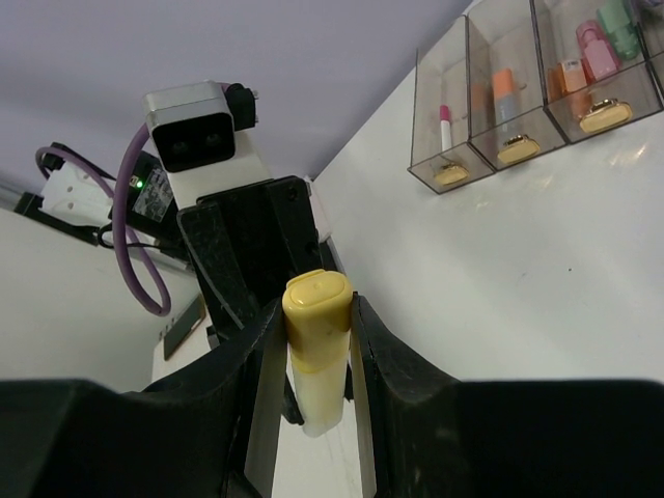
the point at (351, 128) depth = 0.75 meters
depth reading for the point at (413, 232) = 0.53 meters
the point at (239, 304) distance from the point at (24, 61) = 0.58 meters
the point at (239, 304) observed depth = 0.22 meters
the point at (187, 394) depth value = 0.06 meters
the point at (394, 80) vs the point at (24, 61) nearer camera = the point at (24, 61)
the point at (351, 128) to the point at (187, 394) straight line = 0.73 meters
